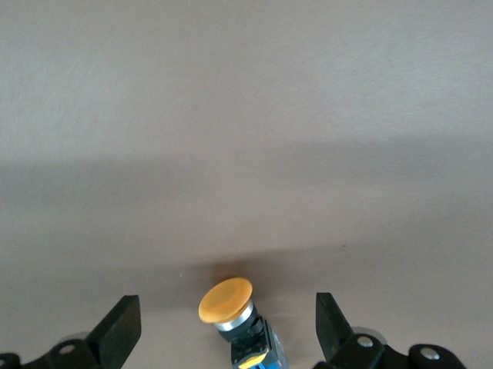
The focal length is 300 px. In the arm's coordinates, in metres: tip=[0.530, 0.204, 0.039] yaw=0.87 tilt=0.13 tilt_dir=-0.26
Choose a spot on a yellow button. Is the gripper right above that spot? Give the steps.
Yellow button: pixel (226, 300)
Where the gripper would land: (230, 261)
Error right in the image ≈ -0.002 m
Error up in the image ≈ -0.018 m
Image right, in the arm's axes = (cos(yaw), sin(yaw)) = (cos(0.87), sin(0.87)) = (0.645, 0.764)
Image up, in the arm's axes = (-sin(yaw), cos(yaw)) = (-0.764, 0.645)
Move = error right × image right + error up × image up = -0.002 × (0.645, 0.764) + (-0.018) × (-0.764, 0.645) = (0.012, -0.013) m
Target = tip + move = (0.530, 0.204) + (0.012, -0.013) = (0.542, 0.191) m
Distance to move = √(0.012² + (-0.013)²) = 0.018 m
Lined up (within 0.02 m)? 0.018 < 0.02, so yes
